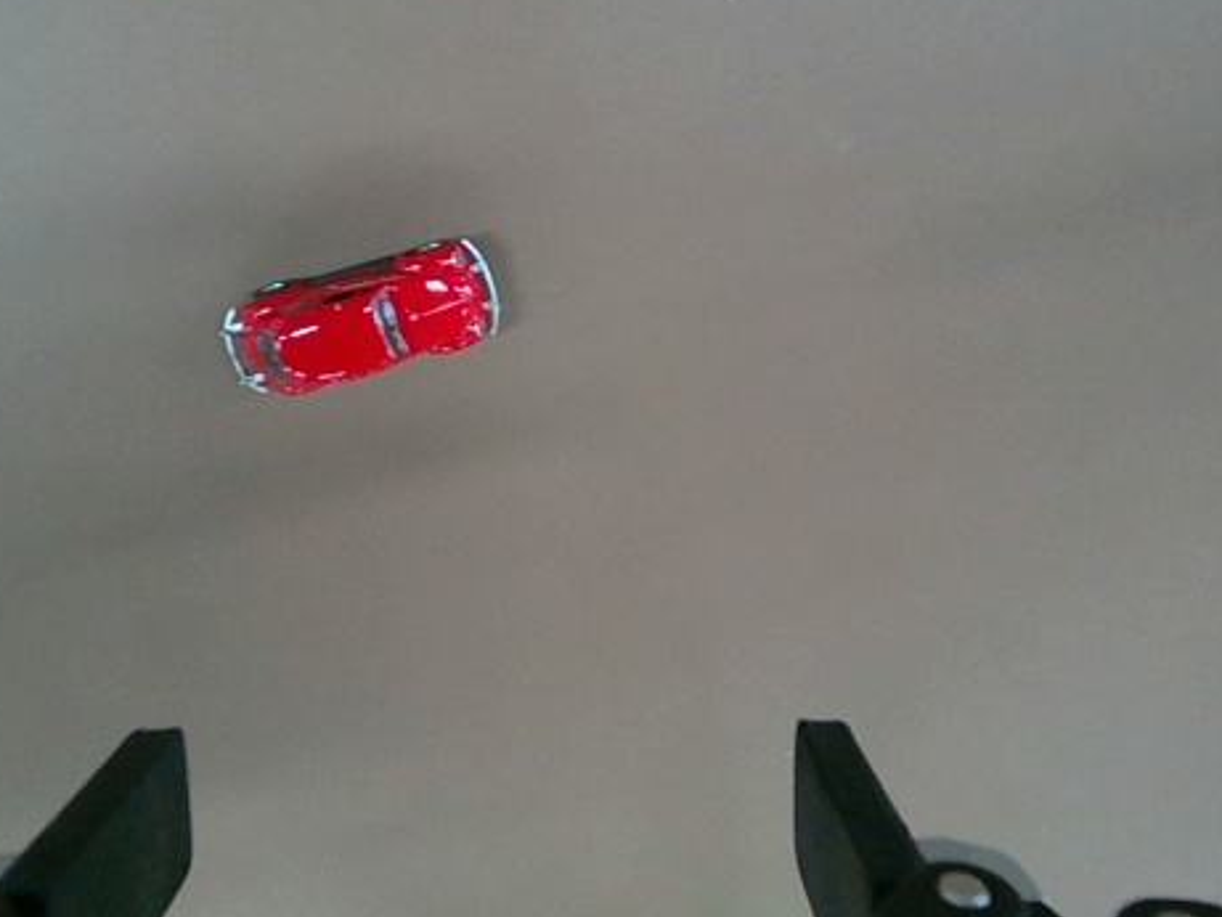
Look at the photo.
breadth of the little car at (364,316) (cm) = 4.7
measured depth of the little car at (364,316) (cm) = 41.8
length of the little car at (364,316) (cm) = 12.0
